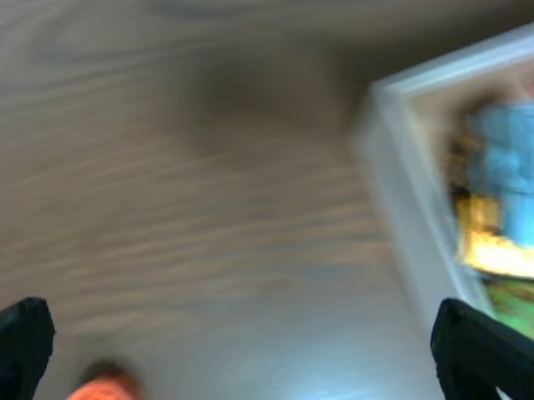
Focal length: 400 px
lateral correction for the green ball	right by 155 mm
the green ball axial distance ahead of gripper	87 mm
